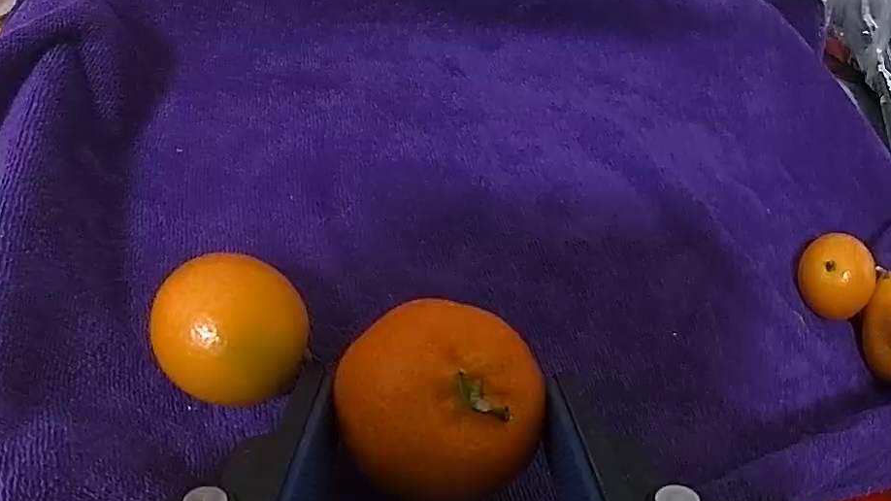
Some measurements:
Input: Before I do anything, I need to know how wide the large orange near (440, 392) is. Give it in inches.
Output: about 1.5 inches
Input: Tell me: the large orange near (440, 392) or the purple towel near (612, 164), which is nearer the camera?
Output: the large orange
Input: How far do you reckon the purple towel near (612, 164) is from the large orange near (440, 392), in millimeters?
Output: about 135 millimeters
